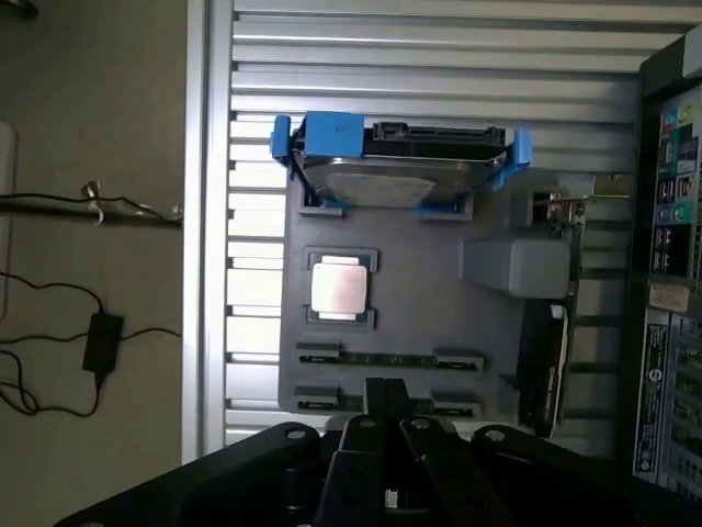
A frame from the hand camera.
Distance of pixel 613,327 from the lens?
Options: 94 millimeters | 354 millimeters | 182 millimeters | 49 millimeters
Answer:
354 millimeters
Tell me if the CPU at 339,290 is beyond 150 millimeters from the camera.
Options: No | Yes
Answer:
Yes
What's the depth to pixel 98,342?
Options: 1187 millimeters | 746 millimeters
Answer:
1187 millimeters
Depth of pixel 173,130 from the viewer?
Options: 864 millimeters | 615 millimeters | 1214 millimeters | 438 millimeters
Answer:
1214 millimeters
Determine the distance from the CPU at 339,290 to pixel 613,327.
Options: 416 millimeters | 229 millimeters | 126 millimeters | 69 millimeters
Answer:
229 millimeters
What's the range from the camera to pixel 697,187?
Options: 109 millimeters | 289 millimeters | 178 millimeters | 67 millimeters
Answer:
289 millimeters
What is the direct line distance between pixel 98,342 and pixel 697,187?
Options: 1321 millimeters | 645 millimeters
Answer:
1321 millimeters
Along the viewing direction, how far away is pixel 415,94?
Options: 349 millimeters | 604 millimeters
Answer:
349 millimeters
